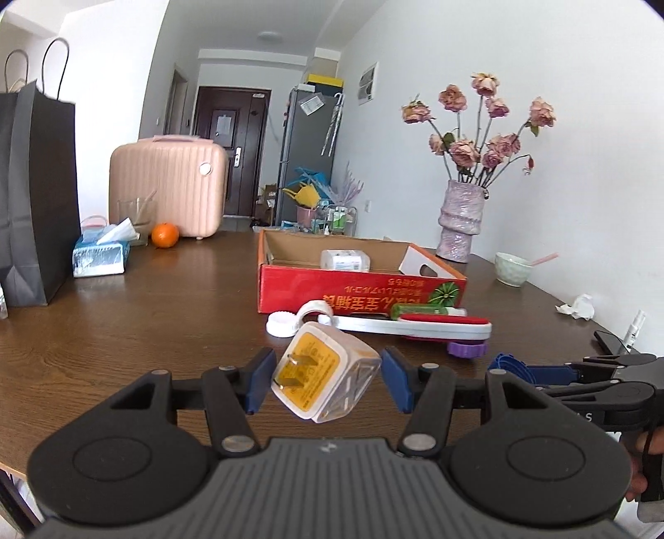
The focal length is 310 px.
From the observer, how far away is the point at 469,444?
55 mm

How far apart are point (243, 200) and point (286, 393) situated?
5.02m

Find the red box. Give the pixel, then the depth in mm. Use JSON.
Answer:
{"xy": [361, 286], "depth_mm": 433}

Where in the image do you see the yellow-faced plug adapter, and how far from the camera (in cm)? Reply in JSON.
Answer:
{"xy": [326, 371], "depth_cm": 12.9}

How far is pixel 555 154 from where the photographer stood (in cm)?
68.5

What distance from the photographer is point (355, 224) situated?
2430 mm

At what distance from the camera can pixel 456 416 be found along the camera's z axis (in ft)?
0.88

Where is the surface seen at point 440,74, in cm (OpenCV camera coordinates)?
(55.8, -103.0, 125.2)

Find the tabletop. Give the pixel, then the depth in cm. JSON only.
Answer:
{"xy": [166, 315], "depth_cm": 36.8}

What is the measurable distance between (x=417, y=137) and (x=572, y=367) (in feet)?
5.18

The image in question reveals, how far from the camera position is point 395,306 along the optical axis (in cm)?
44.7

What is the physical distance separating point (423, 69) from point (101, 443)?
6.272 ft

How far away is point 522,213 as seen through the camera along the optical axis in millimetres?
843

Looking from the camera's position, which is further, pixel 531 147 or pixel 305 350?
pixel 531 147

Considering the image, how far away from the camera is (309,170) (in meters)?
3.19

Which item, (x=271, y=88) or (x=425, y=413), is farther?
(x=271, y=88)

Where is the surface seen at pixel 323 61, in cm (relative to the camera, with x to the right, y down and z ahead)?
(-9.2, -275.1, 325.2)

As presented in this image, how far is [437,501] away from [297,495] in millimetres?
24

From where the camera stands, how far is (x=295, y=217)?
3.28 m

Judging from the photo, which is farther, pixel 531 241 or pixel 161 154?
pixel 531 241
